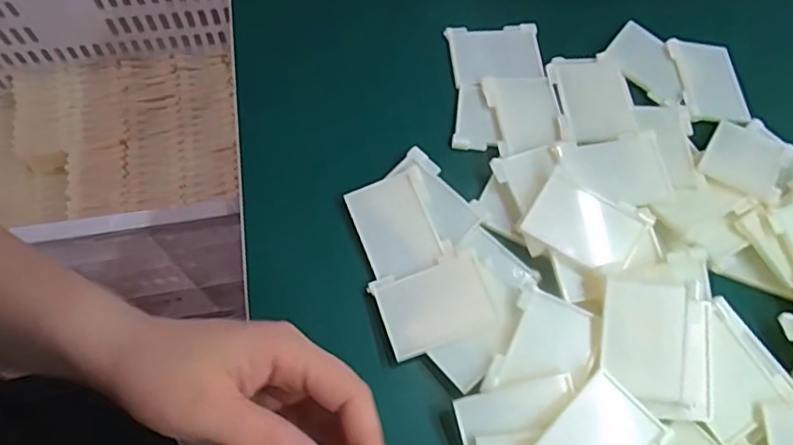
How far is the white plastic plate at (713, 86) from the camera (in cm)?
42.4
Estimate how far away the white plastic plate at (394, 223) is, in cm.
35.8
